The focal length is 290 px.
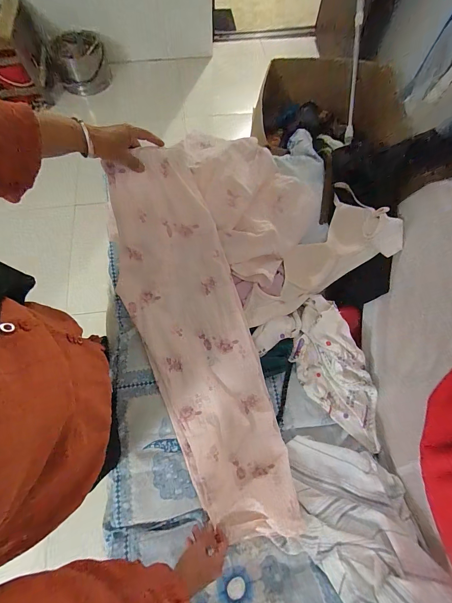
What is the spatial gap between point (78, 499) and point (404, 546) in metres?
0.570

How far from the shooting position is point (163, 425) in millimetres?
628

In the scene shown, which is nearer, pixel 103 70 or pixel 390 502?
pixel 390 502

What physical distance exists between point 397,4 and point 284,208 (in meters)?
1.603

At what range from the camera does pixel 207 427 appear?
0.615 metres

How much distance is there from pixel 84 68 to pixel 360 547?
2.584 meters

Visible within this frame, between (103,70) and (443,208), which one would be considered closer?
(443,208)

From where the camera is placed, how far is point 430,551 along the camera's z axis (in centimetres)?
53.6

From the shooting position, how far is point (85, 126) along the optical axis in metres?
0.429

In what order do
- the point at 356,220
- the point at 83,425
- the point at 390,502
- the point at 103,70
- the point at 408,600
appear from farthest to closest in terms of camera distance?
the point at 103,70
the point at 356,220
the point at 390,502
the point at 408,600
the point at 83,425

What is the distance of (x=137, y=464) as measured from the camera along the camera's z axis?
600 millimetres

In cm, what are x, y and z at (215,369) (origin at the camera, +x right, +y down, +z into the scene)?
(-2.3, 15.1, 63.6)

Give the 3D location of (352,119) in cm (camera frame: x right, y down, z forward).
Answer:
(62.8, -90.6, 145.4)

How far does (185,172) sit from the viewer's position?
582mm

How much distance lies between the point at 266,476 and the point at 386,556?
0.233 meters

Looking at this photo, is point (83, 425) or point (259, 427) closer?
point (83, 425)

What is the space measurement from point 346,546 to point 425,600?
0.123 meters

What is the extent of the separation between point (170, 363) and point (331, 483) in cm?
41.6

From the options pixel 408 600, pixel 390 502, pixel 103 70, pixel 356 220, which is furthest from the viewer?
pixel 103 70

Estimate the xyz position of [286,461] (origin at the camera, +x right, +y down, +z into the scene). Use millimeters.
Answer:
(122, 325, 580)

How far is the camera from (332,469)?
1.931ft

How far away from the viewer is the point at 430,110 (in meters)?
1.188

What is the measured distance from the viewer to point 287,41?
2206 mm
